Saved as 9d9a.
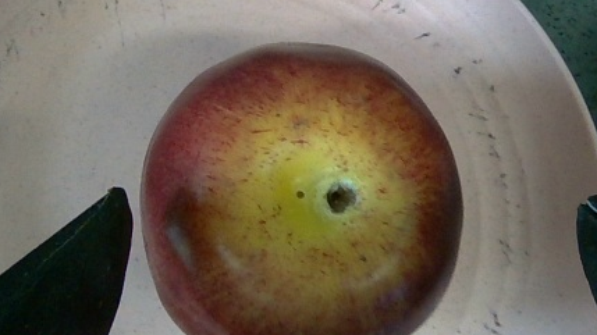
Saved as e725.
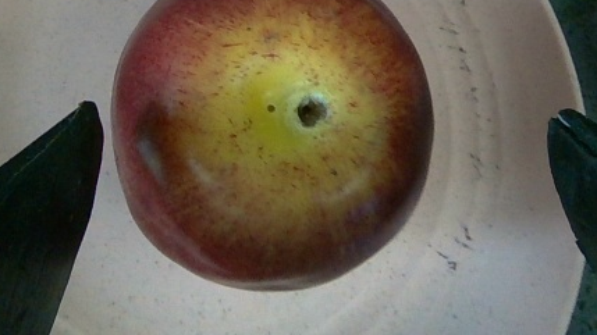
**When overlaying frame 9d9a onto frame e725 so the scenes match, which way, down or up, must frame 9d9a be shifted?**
up

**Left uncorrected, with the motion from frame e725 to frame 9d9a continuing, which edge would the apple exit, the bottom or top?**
bottom

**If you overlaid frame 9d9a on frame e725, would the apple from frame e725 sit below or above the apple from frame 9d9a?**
above

